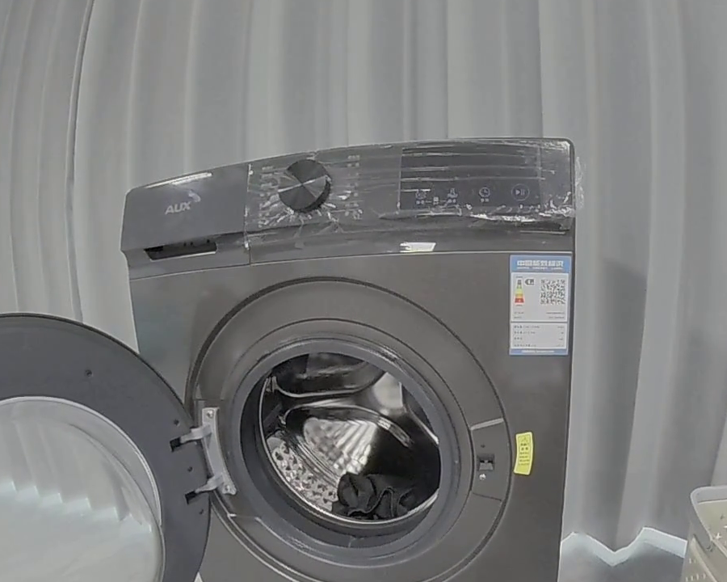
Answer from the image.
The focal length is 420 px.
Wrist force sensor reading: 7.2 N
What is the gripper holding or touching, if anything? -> Can't tell; the gripper isn't in view.
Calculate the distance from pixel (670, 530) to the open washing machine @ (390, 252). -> The distance is about 1001 mm.
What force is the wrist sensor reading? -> The wrist force sensor reads 7.2 N.
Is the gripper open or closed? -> Can't tell; no gripper is visible.
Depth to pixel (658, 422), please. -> About 767 mm.
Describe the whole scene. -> A dark grey front-loading AUX washing machine stands in front of pale grey curtains with its round door swung open to the left. A dark piece of fabric lies inside the metal drum, and clear plastic film covers part of the control panel. A blue and white label and a small yellow sticker are on the front, and part of a light-coloured container shows at the lower right.
